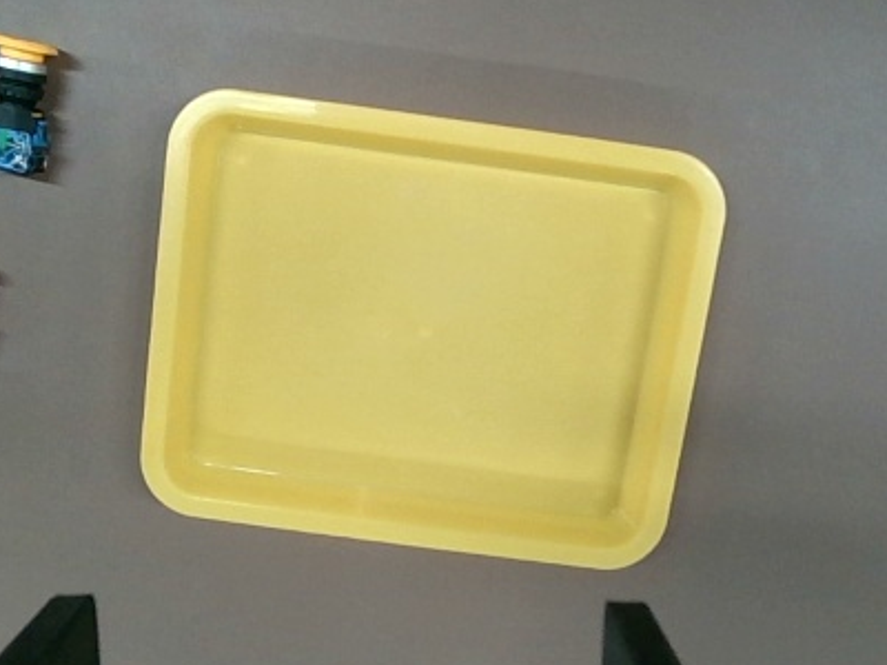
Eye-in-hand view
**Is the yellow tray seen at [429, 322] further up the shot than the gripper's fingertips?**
yes

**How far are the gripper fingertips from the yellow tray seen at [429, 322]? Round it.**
15 inches

